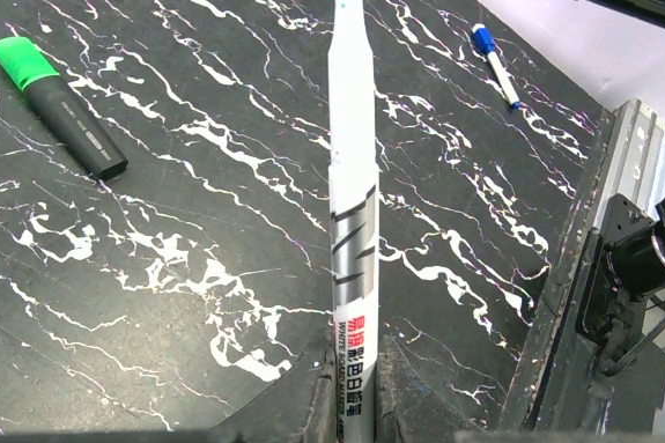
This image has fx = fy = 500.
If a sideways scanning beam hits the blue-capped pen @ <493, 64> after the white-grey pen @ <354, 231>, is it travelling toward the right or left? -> Right.
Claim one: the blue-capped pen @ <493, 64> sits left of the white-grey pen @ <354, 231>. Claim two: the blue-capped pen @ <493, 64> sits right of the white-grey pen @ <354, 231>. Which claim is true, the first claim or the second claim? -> The second claim.
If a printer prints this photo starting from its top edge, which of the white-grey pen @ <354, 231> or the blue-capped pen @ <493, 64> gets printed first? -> The blue-capped pen.
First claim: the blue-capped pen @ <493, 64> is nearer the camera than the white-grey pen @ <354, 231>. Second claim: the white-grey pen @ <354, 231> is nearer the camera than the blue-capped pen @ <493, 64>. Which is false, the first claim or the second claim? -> The first claim.
